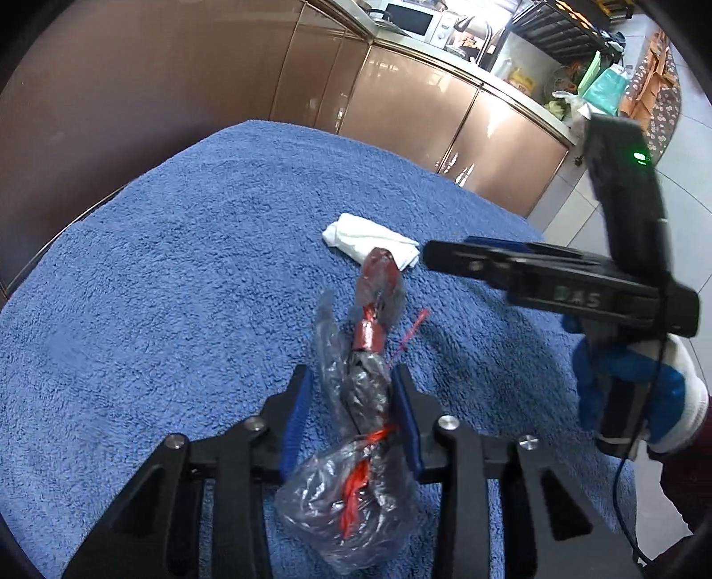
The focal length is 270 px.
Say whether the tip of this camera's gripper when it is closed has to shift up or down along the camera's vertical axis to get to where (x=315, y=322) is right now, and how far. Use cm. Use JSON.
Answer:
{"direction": "up", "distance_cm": 2.2}

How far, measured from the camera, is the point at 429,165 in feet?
3.27

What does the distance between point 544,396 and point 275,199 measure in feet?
0.91

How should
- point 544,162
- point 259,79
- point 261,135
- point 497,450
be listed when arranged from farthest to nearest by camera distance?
point 544,162, point 259,79, point 261,135, point 497,450

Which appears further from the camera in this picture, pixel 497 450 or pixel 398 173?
pixel 398 173

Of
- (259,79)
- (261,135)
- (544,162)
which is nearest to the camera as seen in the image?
(261,135)

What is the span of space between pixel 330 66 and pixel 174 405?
0.85m

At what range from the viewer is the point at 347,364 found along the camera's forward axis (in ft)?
0.41

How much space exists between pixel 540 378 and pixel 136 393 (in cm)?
27.0

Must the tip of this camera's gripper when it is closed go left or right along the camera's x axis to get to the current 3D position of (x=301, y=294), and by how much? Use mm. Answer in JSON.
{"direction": "left", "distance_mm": 30}

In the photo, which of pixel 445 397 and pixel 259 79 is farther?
pixel 259 79

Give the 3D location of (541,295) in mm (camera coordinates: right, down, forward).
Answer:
(81, -2, 97)

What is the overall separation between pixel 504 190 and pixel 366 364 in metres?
1.17

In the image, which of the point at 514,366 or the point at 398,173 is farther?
the point at 398,173

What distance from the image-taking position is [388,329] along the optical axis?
0.14 m

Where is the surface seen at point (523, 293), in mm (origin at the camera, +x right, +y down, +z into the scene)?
(75, -3, 103)

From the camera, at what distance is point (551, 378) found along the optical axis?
7.26 inches

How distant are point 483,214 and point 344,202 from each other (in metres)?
0.24

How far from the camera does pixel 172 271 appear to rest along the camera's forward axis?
13.9 cm

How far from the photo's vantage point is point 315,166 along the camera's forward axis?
0.28 metres

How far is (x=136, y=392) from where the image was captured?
9.1cm

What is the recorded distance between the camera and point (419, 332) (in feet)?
0.56

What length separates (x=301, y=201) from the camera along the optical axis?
0.23 metres

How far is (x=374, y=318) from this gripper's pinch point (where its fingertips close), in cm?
2.8

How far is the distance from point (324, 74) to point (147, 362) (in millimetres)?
805

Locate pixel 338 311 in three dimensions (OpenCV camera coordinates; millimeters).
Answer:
(-9, 7, 161)

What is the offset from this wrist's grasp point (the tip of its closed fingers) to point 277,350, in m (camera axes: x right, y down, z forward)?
(-0.038, -0.009, 0.002)
